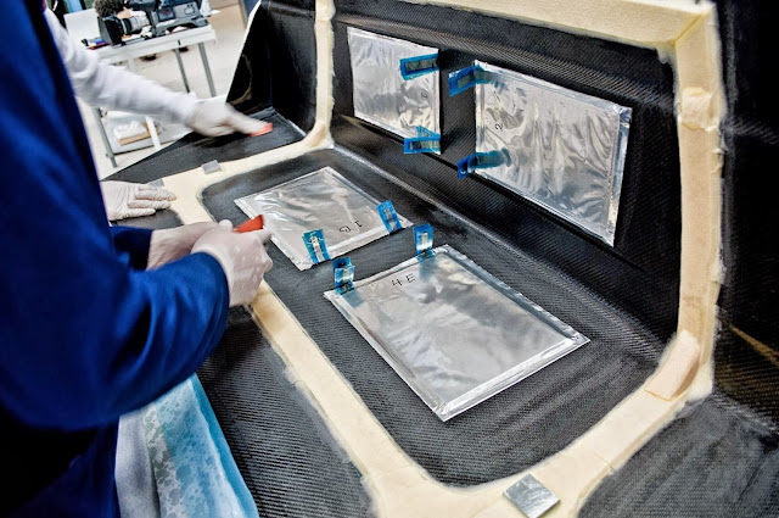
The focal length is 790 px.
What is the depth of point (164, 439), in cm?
95.6
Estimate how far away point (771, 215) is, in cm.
85.0
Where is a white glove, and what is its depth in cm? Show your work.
Position in the image: (223, 121)
Edges: (190, 115), (272, 127)
Size in pixels = √((272 - 190)² + (127 - 115)²) = 83 px
Real size ≈ 15.1 cm
Distance from the camera = focal length · real size / size in pixels = 790 · 15.1 / 83 = 143.7 cm
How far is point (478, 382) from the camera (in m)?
0.99
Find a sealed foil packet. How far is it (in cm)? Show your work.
Position in the image: (454, 328)
Edges: (325, 294), (586, 343)
Size in pixels = √((586 - 325)² + (343 - 294)²) = 266 px
Real size ≈ 35.7 cm
Distance from the camera = focal length · real size / size in pixels = 790 · 35.7 / 266 = 106.0 cm
